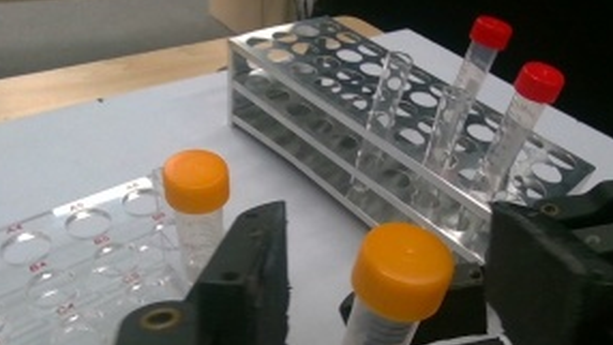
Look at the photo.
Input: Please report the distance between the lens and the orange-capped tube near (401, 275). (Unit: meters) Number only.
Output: 0.095
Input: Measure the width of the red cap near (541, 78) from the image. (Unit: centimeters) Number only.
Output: 1.9
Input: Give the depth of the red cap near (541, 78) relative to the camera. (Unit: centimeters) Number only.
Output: 22.1
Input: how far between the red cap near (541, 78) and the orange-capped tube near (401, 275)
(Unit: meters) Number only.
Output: 0.173
